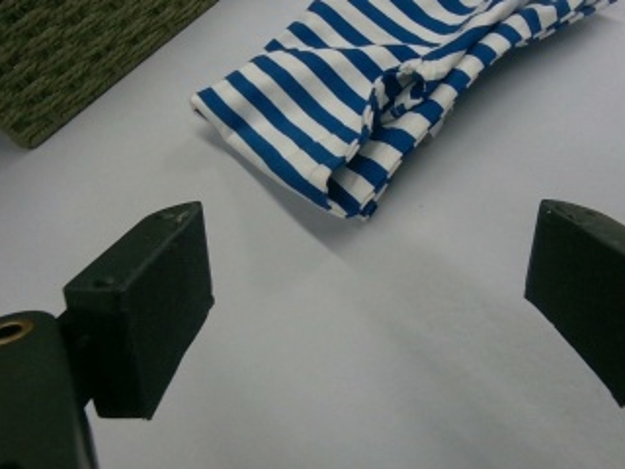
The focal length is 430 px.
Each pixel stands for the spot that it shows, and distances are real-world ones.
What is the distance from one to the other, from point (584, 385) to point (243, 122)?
0.21 m

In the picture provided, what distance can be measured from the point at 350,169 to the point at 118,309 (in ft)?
0.46

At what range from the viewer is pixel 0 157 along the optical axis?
34.5cm

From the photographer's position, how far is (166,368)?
0.275ft

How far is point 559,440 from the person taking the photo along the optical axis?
136mm

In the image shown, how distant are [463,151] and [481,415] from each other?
0.12m

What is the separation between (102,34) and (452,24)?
248mm

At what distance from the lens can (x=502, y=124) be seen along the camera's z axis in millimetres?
212

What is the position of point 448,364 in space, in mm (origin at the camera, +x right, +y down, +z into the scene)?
(52, 50, 160)

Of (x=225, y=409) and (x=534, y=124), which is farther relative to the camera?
(x=534, y=124)

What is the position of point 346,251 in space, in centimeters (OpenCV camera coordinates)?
(1.6, 0.8, 20.1)

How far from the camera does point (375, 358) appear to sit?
17.0 centimetres

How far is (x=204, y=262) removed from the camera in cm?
10.2

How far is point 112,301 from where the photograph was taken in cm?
7.0

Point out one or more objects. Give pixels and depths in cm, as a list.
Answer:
- folded blue-and-white striped garment (385, 88): 19.3 cm

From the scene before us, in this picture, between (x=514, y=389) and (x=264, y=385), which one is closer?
(x=514, y=389)

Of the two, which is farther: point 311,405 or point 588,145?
point 588,145

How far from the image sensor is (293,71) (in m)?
0.24
